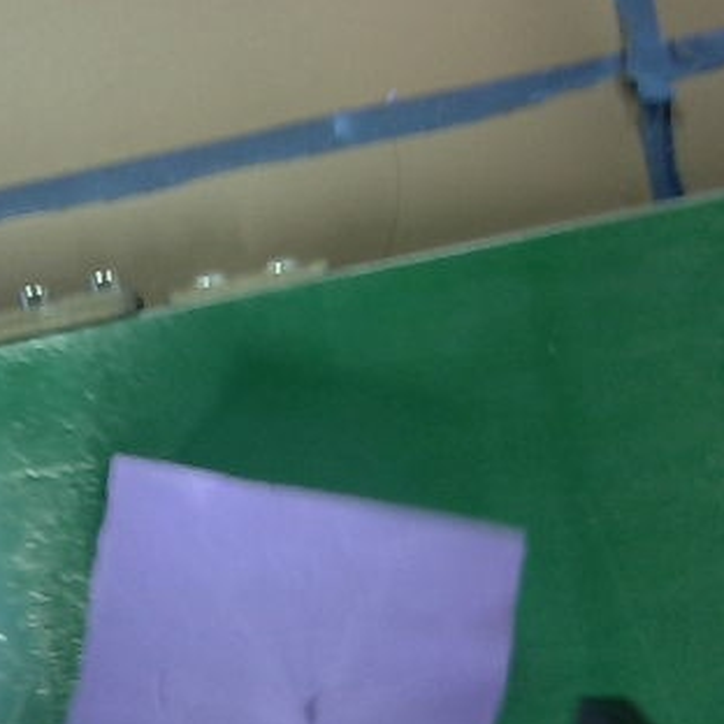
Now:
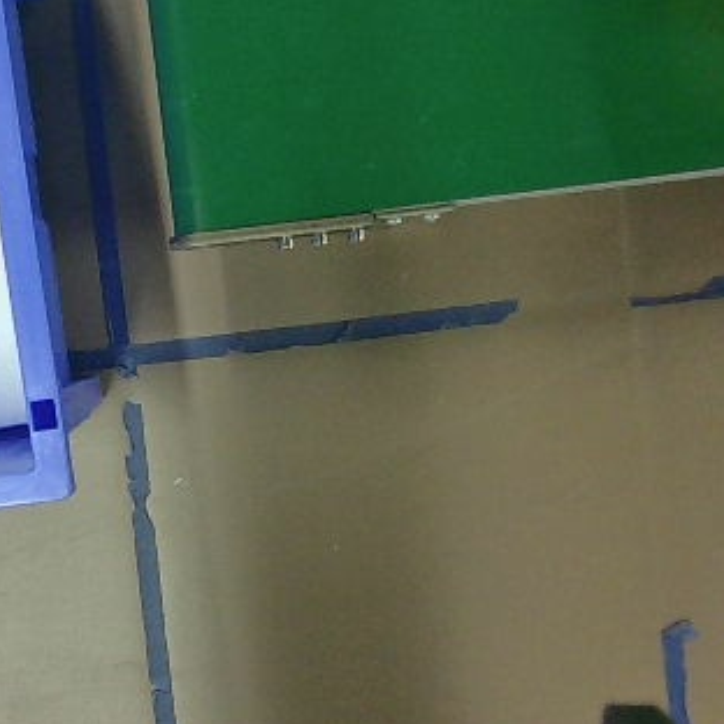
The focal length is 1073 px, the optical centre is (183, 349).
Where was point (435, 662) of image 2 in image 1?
out of view
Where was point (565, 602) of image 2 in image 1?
out of view
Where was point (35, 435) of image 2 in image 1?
out of view
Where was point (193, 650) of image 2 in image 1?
out of view
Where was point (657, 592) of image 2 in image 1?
out of view
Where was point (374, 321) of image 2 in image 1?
out of view
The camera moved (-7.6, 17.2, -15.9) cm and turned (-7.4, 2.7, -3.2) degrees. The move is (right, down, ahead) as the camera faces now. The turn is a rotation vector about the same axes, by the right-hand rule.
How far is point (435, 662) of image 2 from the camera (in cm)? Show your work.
Same point in image 1: out of view, so can't triangulate
Depth by eye ≈ 49.9 cm
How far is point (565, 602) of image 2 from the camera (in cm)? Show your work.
Same point in image 1: out of view, so can't triangulate
Depth by eye ≈ 49.6 cm
